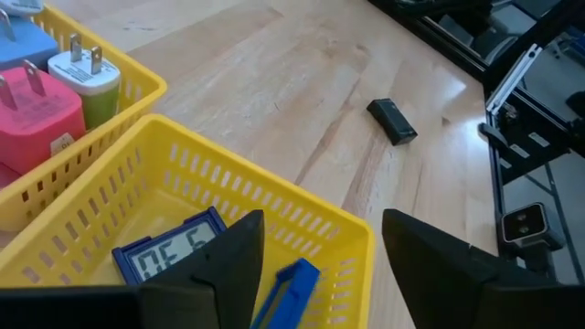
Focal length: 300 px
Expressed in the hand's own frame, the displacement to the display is 8.3 cm left, 5.1 cm down and 4.6 cm forward.
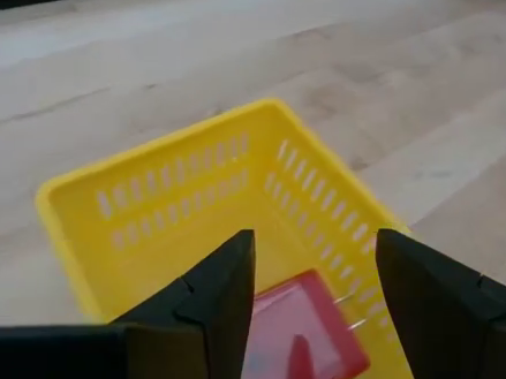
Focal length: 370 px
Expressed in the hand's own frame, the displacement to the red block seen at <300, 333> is 0.2 cm left, 5.1 cm down and 1.8 cm forward.
